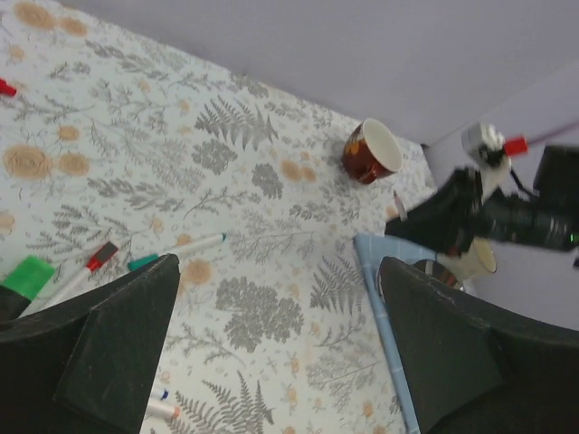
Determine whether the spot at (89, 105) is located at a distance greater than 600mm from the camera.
no

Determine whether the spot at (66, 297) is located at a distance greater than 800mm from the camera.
no

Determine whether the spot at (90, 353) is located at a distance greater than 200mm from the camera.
no

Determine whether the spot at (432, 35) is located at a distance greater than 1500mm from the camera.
no

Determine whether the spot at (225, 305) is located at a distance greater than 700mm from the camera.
no

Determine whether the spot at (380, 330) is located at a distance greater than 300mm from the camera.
yes

